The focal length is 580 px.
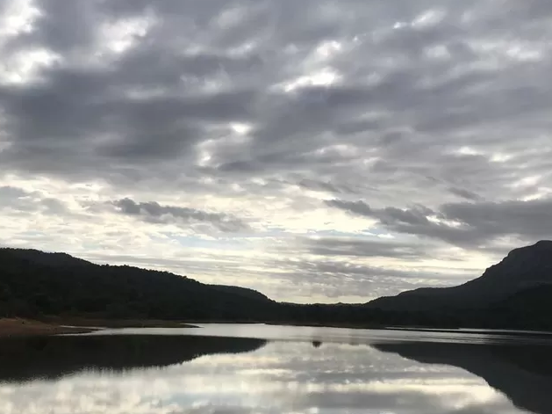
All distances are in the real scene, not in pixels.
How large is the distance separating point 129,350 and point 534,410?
3502 centimetres

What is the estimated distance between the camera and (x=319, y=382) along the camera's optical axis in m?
33.4

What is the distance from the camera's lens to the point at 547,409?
92.4 feet

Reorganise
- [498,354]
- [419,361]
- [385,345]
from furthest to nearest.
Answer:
[385,345], [498,354], [419,361]

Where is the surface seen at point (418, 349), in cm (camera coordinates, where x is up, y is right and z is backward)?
(-1685, 1677, -6824)

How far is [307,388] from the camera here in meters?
30.7

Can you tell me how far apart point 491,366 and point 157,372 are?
2829 centimetres

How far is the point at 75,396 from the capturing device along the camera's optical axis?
82.5 feet

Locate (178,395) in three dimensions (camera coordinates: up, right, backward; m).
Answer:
(-8.84, -4.55, -26.88)

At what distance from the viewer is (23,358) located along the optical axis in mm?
40379

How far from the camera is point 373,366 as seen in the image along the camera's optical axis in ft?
146

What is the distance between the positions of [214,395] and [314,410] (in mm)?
5304

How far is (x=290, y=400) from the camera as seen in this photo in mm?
26891

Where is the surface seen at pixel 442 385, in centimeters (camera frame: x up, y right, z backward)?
(-1069, 997, -3458)

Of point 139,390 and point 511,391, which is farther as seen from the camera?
point 511,391

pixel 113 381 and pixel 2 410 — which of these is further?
pixel 113 381

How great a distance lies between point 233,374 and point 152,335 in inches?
1807

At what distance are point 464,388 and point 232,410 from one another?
1596 cm

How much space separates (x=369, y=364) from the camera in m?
46.5

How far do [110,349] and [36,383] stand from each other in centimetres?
2339

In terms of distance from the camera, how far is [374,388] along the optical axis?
31.7m

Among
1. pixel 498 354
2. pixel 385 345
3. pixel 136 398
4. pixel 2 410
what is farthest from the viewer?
pixel 385 345

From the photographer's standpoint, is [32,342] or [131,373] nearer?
[131,373]
